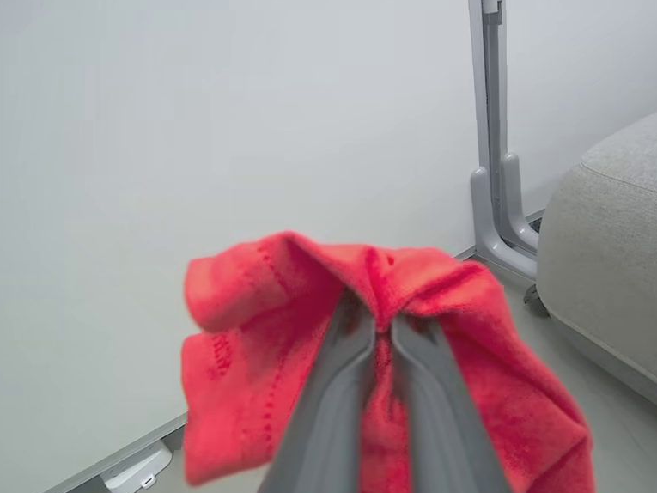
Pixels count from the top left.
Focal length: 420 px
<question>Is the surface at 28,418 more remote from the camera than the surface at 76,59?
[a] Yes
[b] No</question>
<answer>[a] Yes</answer>
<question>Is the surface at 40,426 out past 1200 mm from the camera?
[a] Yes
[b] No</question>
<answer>[b] No</answer>
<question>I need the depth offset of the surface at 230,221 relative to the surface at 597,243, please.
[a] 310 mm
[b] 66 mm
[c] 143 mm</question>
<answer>[c] 143 mm</answer>
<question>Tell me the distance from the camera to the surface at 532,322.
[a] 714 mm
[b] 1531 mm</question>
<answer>[a] 714 mm</answer>
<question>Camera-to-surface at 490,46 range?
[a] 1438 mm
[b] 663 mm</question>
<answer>[b] 663 mm</answer>
